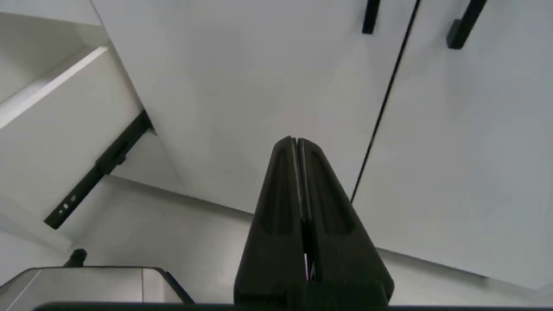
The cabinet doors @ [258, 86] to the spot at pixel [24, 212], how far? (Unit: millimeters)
About 355 mm
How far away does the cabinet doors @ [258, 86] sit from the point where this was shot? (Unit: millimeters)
About 379 mm
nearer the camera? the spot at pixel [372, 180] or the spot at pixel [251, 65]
The spot at pixel [251, 65]
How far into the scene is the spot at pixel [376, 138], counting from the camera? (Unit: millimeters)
About 389 mm
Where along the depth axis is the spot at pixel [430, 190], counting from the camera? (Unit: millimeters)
About 437 mm
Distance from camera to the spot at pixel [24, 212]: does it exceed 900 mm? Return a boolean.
False
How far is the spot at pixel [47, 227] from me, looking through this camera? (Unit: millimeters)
About 406 mm
